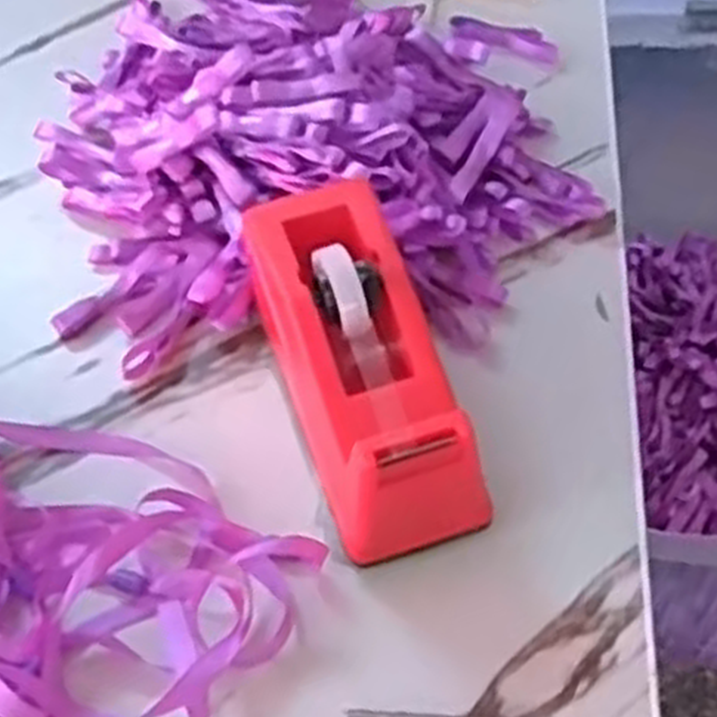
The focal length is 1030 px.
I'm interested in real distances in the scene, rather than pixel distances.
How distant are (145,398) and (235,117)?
146 mm

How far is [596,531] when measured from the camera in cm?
42.0

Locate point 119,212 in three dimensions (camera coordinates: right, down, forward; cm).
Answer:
(-12.1, -7.3, 52.7)

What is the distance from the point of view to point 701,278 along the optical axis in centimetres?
93.1

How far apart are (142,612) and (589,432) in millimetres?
204

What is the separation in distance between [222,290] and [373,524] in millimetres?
158

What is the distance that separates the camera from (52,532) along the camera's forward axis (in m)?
0.42

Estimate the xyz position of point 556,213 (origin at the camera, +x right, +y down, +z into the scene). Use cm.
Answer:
(10.0, -7.2, 52.7)

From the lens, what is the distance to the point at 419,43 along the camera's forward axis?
1.938ft

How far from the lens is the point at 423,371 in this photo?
41.0cm

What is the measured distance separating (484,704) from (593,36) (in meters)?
0.41

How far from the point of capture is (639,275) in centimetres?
94.2

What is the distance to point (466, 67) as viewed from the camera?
0.59m

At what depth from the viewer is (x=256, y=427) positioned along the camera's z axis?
46.1 centimetres

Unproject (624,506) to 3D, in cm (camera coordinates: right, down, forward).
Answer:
(11.1, 6.2, 42.7)

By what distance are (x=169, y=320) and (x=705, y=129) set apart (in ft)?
4.76

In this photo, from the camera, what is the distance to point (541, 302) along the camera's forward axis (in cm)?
49.5

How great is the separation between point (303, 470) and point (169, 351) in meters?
0.09
